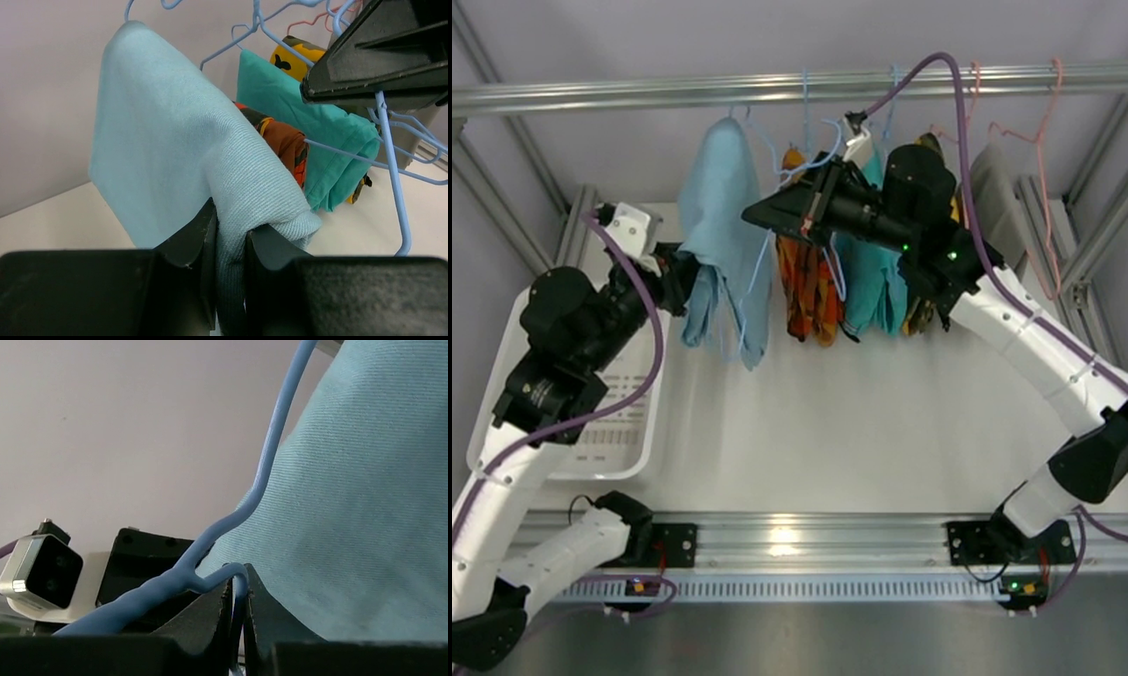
how far away is point 352,415 from the camera in this shot
Use meters.
0.149 meters

Work out whether point 244,397 or point 344,386 is the more distant one.
point 244,397

Let me know the depth of point 257,545. Use meters.
0.178 meters

